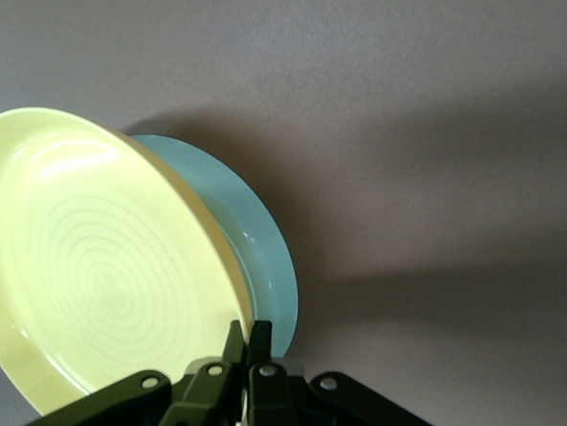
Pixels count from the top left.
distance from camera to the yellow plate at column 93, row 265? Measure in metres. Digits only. 0.194
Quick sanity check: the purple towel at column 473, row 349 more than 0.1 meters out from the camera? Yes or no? Purple towel not visible.
